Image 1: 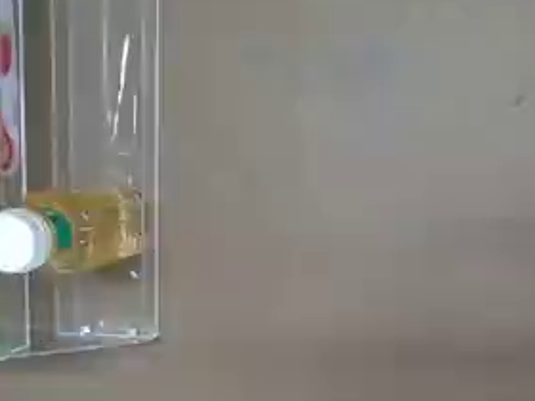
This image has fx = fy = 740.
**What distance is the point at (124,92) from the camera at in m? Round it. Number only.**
0.66

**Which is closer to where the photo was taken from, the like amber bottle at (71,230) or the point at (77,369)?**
like amber bottle at (71,230)

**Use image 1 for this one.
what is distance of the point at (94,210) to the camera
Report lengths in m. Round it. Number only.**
0.58

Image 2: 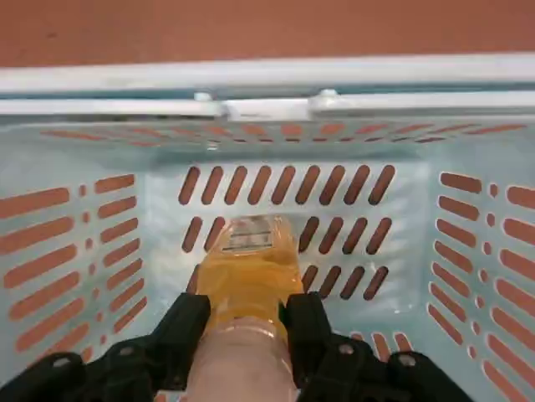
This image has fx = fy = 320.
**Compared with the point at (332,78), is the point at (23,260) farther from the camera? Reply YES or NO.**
YES

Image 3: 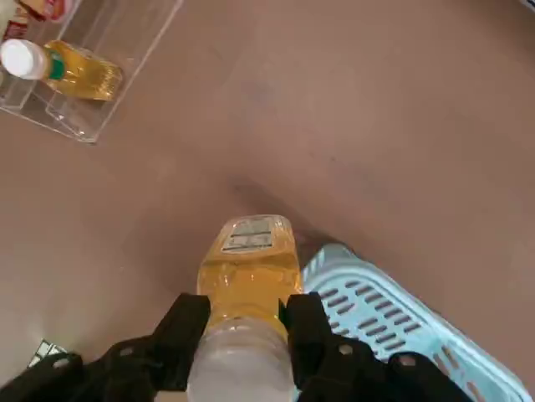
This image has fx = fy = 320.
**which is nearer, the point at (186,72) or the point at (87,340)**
point at (186,72)

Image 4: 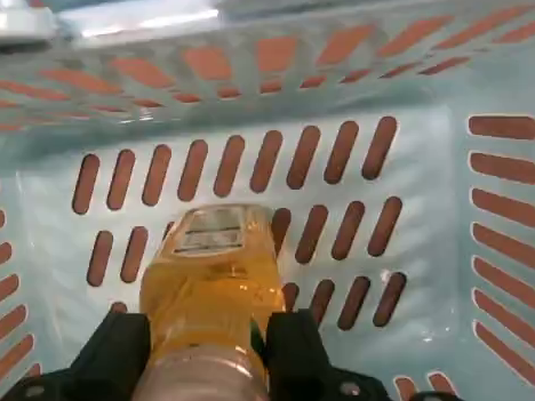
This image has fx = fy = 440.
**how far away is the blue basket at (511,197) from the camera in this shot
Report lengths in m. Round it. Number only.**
0.21

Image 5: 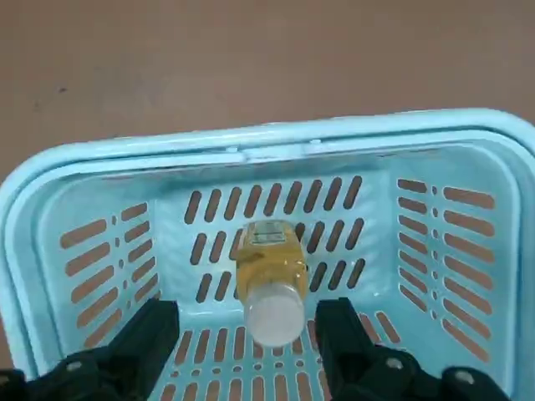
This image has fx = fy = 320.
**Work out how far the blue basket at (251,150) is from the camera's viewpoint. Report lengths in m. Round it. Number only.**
0.18

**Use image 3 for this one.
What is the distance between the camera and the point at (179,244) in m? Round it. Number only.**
0.56

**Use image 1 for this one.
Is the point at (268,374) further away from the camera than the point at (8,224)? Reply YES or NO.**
YES

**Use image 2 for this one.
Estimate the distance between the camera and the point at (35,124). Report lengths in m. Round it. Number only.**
0.13

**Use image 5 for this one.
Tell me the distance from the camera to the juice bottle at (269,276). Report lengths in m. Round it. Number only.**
0.23

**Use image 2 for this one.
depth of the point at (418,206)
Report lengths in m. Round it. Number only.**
0.29

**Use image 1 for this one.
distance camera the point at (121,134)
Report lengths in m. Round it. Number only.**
0.66

